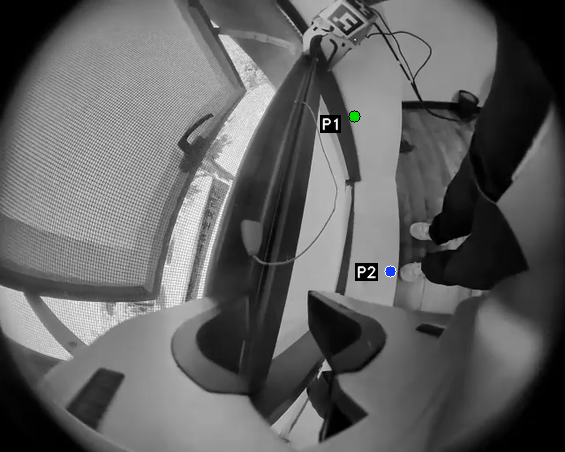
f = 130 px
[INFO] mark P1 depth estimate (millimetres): 485
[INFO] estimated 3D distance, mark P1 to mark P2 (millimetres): 889
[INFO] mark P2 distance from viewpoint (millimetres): 672
